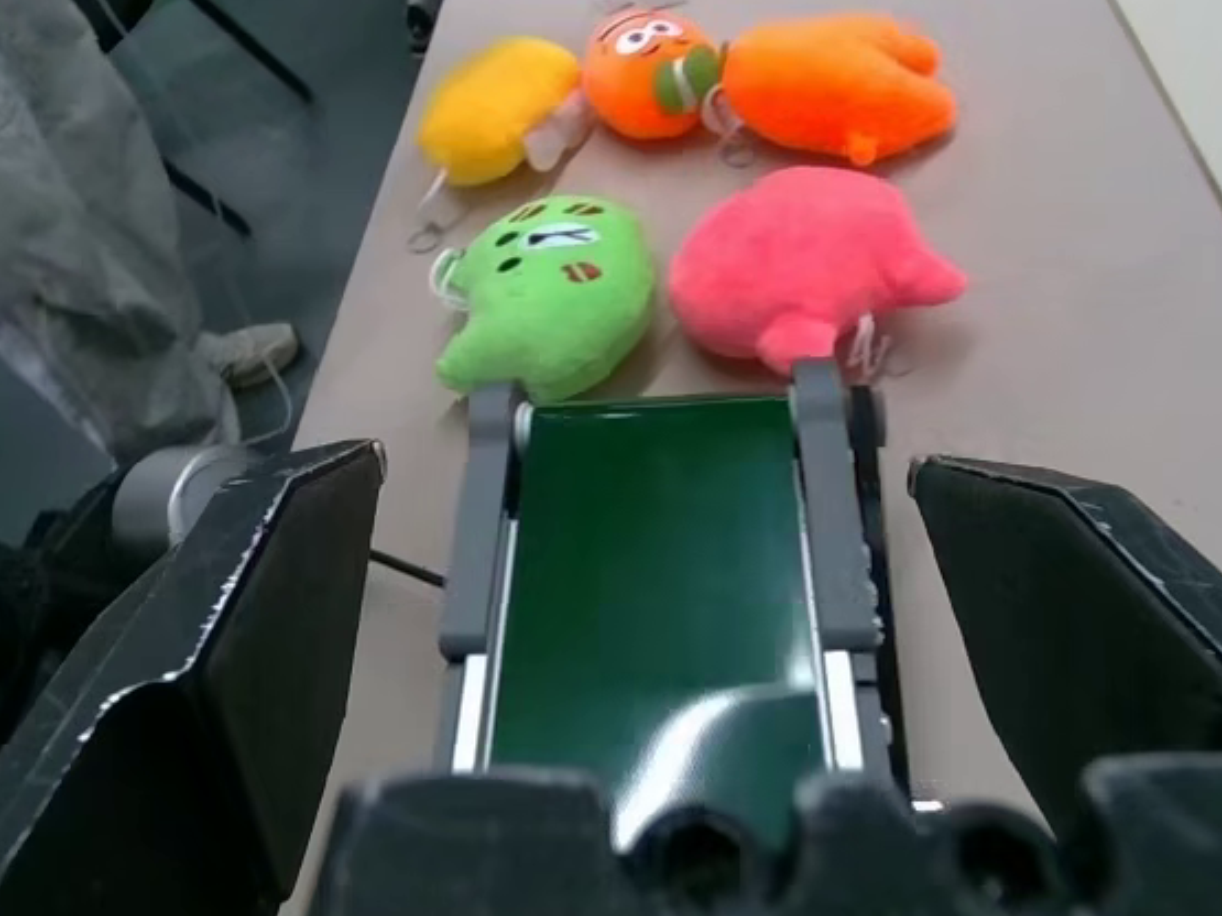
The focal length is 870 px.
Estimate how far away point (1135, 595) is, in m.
0.066
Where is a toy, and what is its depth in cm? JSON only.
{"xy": [811, 252], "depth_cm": 31.9}
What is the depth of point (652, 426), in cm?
26.5
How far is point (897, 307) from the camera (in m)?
0.328
